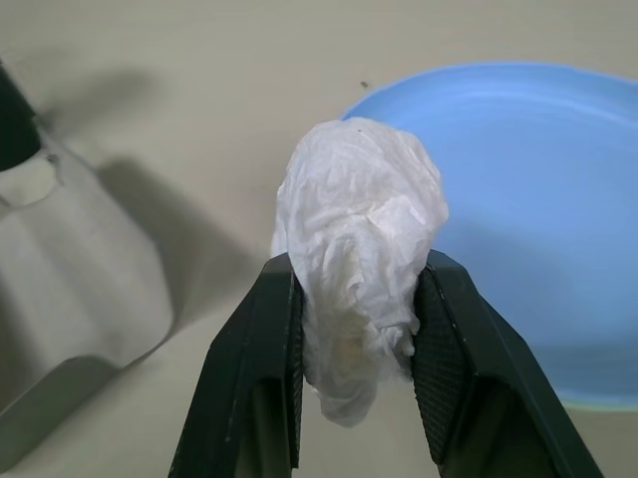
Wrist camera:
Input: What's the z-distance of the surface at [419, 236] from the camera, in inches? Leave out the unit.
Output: 3.0
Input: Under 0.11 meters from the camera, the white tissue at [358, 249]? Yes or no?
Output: Yes.
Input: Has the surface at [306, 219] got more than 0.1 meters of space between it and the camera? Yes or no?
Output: No.
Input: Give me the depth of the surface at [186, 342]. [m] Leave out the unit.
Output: 0.175
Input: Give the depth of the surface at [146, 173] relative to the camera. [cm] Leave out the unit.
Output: 25.7
